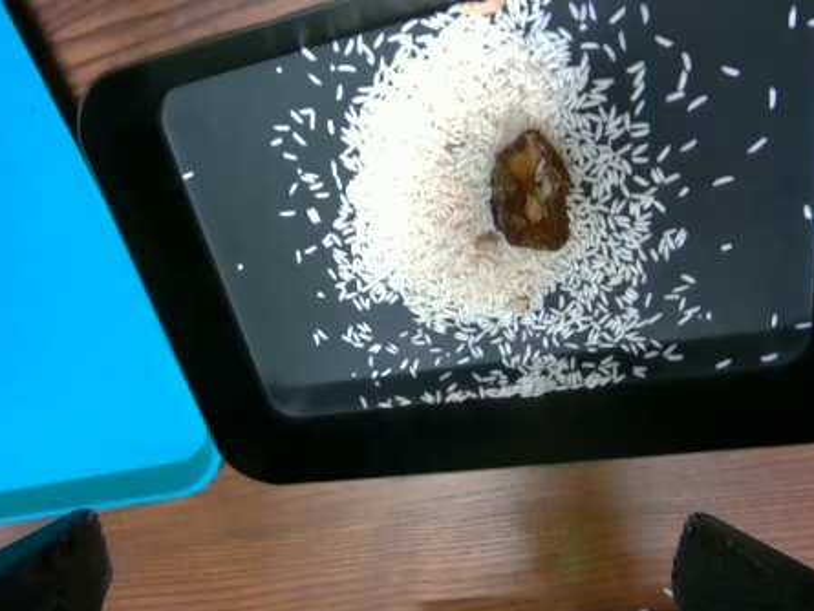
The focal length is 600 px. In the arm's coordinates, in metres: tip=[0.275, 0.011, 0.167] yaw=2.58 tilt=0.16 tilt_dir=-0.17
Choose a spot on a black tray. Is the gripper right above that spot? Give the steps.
Black tray: pixel (802, 401)
Spot straight below the gripper: (454, 219)
Gap right in the picture: about 0.146 m
Gap up in the picture: about -0.064 m
Picture right, in the arm's axes = (cos(yaw), sin(yaw)) = (cos(2.58), sin(2.58)) = (-0.846, 0.533)
Picture up, in the arm's axes = (-sin(yaw), cos(yaw)) = (-0.533, -0.846)
Move = gap right * picture right + gap up * picture up = 0.146 * (-0.846, 0.533) + (-0.064) * (-0.533, -0.846) = (-0.089, 0.132) m
New position = tip + move = (0.275, 0.011) + (-0.089, 0.132) = (0.186, 0.143) m
Distance to move = sqrt((-0.089)^2 + 0.132^2) = 0.159 m
Lined up (within 0.02 m)? 0.159 >= 0.02, so no
